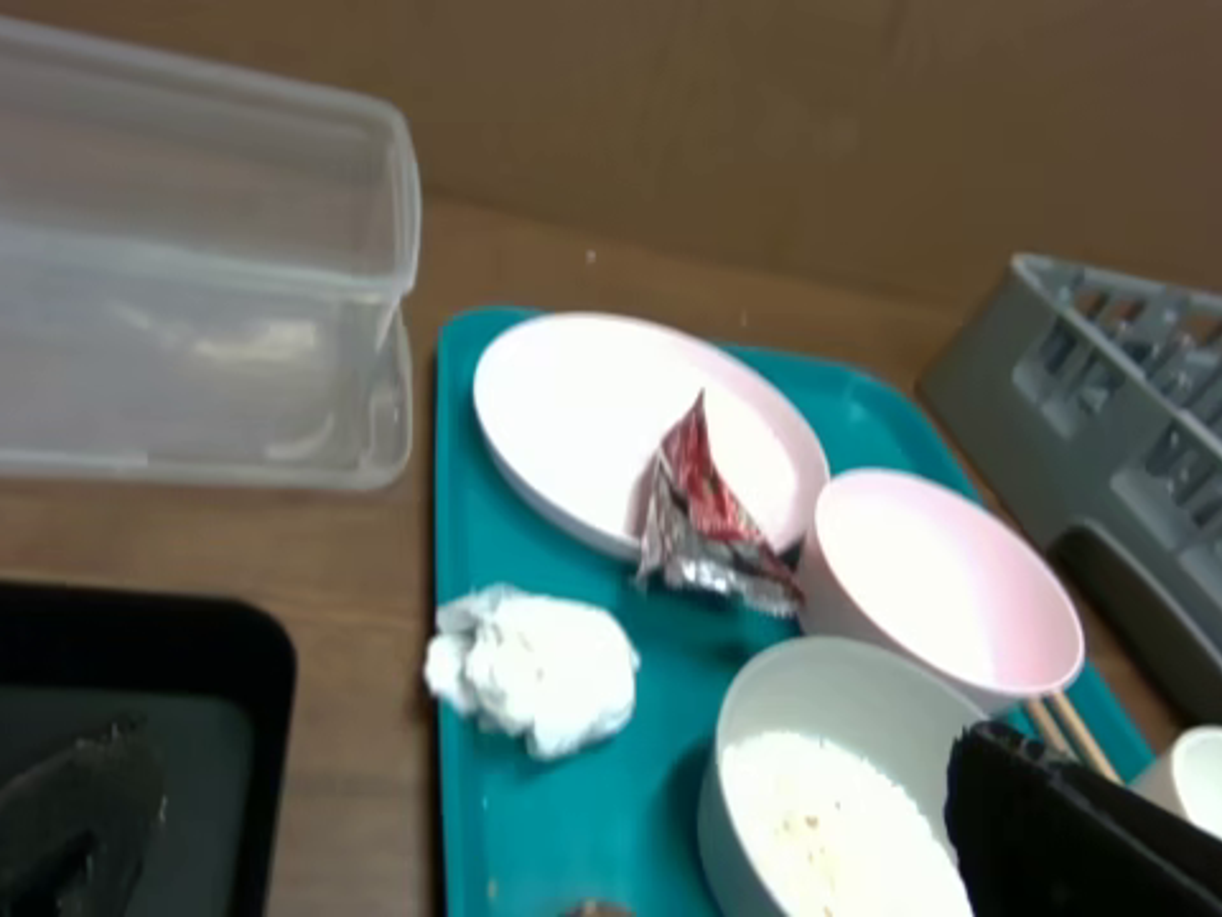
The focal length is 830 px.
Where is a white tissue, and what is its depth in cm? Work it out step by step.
Pixel: (530, 658)
Endpoints: (427, 650), (633, 697)
Size in the image = sqrt((633 - 427)**2 + (697 - 650)**2) = 211 px
True size ~ 7.3 cm
Depth = focal length * true size / size in the image = 830 * 7.3 / 211 = 28.7 cm
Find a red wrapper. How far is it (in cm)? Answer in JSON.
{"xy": [703, 546], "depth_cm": 32.1}
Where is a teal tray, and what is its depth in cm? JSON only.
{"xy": [568, 829], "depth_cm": 27.1}
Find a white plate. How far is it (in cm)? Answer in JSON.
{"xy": [591, 380], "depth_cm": 46.5}
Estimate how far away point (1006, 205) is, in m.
0.651
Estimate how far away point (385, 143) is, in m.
0.408
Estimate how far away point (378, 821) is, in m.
0.258
